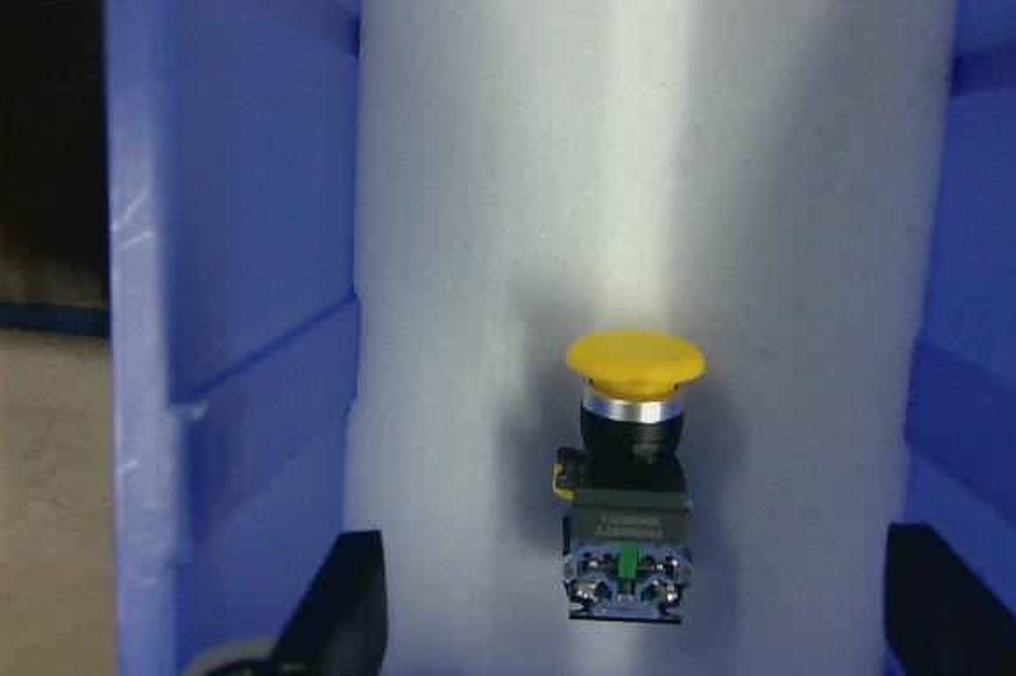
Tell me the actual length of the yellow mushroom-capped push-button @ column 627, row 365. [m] 0.038 m
